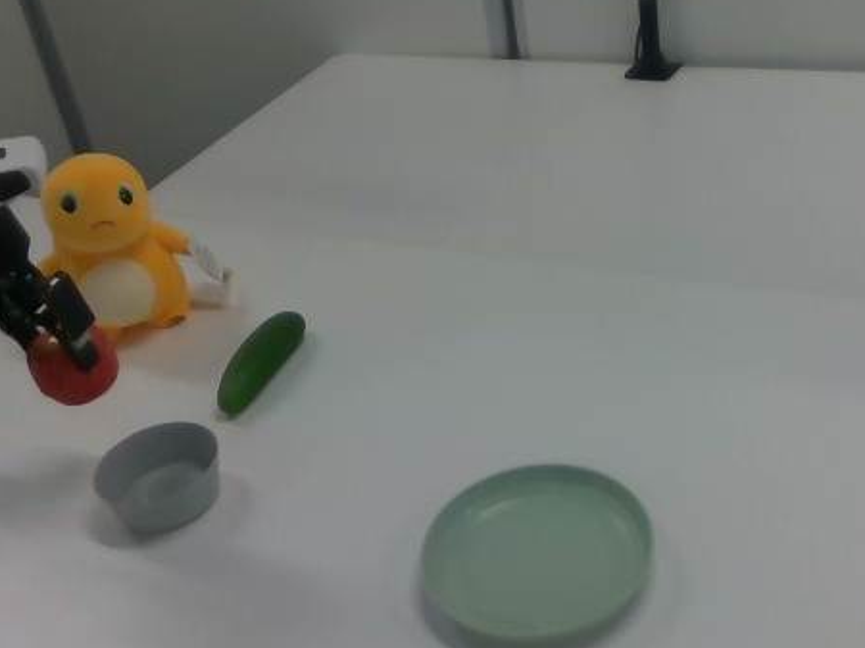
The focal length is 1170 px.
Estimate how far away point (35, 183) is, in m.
0.98
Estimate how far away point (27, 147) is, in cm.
99.3
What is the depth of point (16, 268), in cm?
101.3
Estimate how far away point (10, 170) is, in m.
0.96
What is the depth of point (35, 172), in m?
0.97
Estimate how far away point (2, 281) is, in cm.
103.0
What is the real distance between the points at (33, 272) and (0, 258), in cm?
3.4
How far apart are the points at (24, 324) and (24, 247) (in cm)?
11.4
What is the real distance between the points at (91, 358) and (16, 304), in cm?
8.4
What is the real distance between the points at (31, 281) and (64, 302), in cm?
3.3
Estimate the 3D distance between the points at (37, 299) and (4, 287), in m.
0.03
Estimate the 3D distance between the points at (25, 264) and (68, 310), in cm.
5.4
